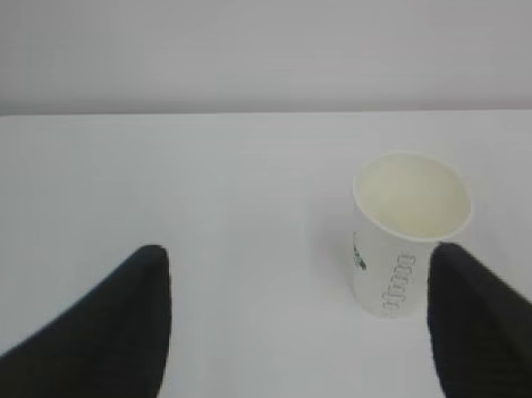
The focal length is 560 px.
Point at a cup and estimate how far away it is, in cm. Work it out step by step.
Pixel: (414, 203)
Endpoints: (412, 153), (412, 311)
Size in pixels = 311 − 153 = 158 px
True size ≈ 12.7 cm
Depth = focal length × true size / size in pixels = 560 × 12.7 / 158 = 45.0 cm
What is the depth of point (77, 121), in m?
0.630
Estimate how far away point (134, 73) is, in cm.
63.4
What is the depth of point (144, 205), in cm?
53.8
